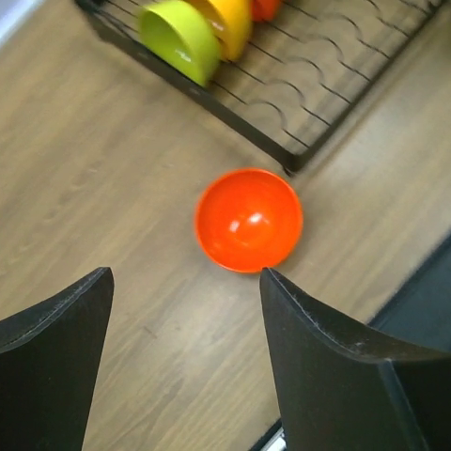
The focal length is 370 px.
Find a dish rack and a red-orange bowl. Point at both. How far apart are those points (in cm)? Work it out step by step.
Dish rack: pixel (283, 160), depth ≈ 42.1 cm
Red-orange bowl: pixel (250, 219), depth ≈ 42.2 cm
Gap in the image plane ≈ 7.7 cm
Depth gap = 42.2 - 42.1 = 0.1 cm
Distance = sqrt(gap in the image plane^2 + depth gap^2) = sqrt(7.7^2 + 0.1^2) = 7.7 cm
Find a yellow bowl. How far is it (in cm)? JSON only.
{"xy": [226, 23], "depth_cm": 40.8}
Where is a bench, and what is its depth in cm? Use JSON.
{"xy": [38, 188], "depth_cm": 53.4}
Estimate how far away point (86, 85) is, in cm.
55.5
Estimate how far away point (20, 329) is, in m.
0.086
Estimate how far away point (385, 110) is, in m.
0.435
